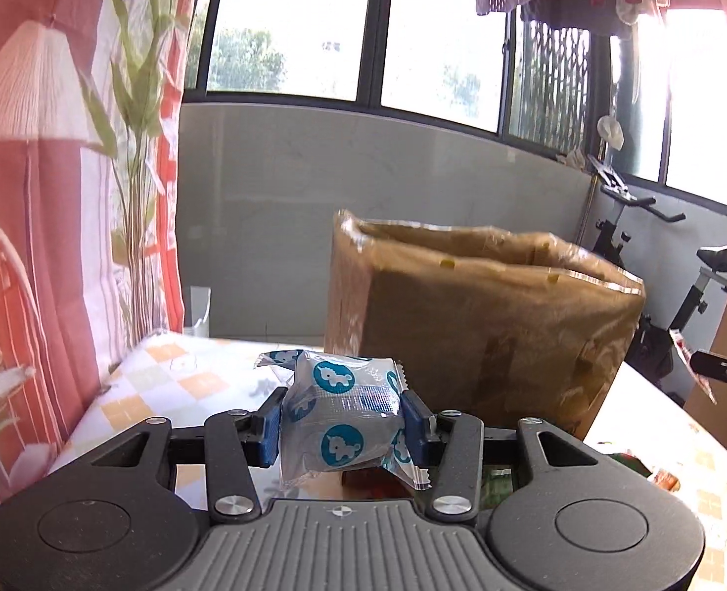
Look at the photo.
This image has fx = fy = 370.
Input: Depth estimate for pixel (267, 338), please. [centimetres] Roughly is fine.
Output: About 164 centimetres.
Input: I want to know how far pixel (653, 295) is from pixel (461, 62). [centimetres] Roughly is fine.
Output: About 150 centimetres.
Input: Pixel (470, 162) or pixel (259, 159), farther from camera?
Output: Pixel (470, 162).
Input: I want to know how far pixel (396, 112) is from pixel (470, 162). [centimetres] Roughly is fine.
Output: About 41 centimetres.
Input: camera to pixel (396, 112) distance pls
[centimetres] Roughly is fine.
Output: About 154 centimetres.
Input: How much distance separates the camera from pixel (461, 62)? [centimetres] Roughly is fine.
Output: About 154 centimetres.
Input: Pixel (543, 556) or pixel (653, 295): which one is nearer the camera?
Output: Pixel (543, 556).
